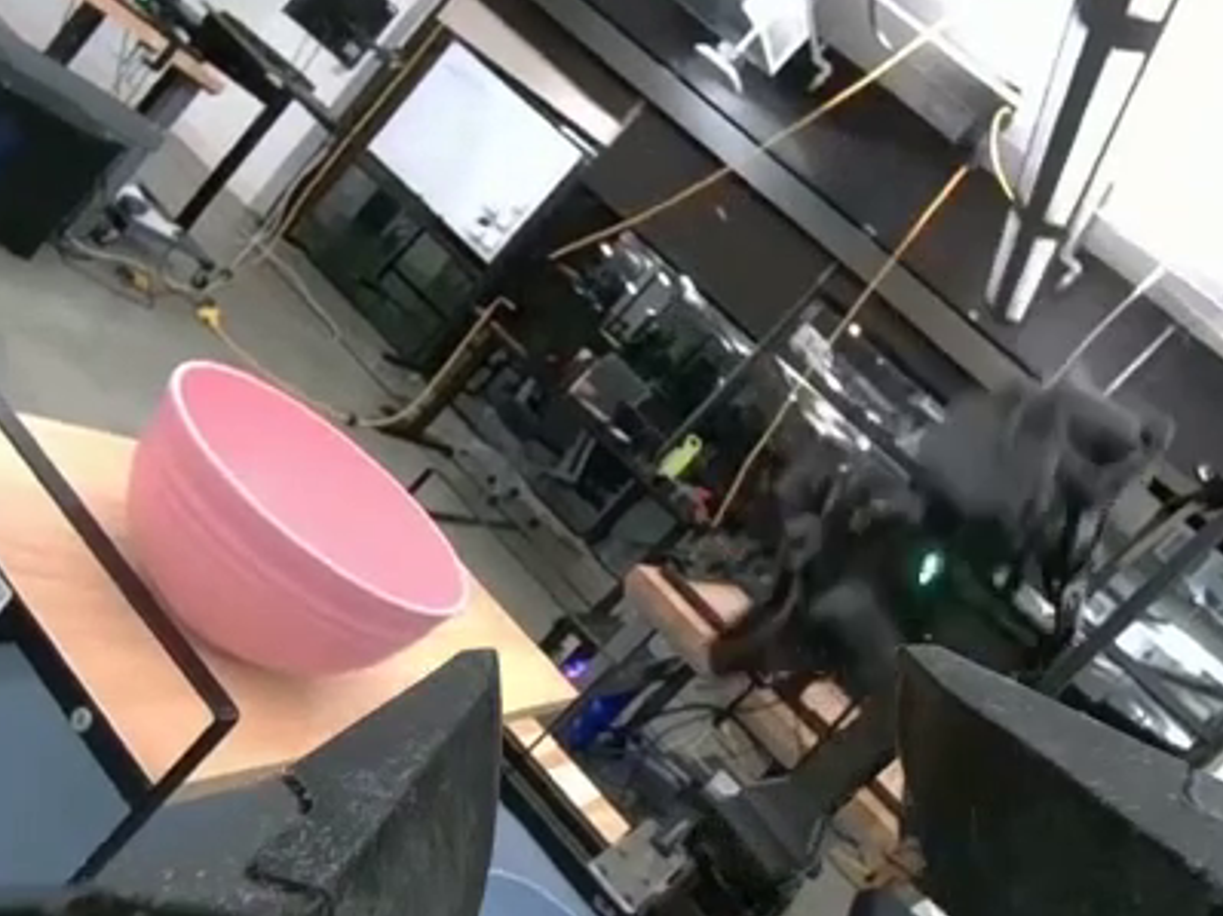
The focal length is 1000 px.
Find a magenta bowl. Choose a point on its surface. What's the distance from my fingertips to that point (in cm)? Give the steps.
Where the fingertips would meet: at (702, 694), depth: about 11.0 cm
Magenta bowl: at (298, 559), depth: about 34.3 cm
Ahead = object depth - fingertip depth = 34.3 - 11.0 = 23.3 cm
Right of the fingertips: about -11.8 cm
Down from the fingertips: about -0.6 cm
Total distance = sqrt(ahead^2 + right^2 + down^2) = sqrt(23.3^2 + (-11.8)^2 + (-0.6)^2) = 26.1 cm
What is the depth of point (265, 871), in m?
0.059
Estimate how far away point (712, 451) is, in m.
3.474
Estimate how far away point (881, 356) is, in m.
3.497
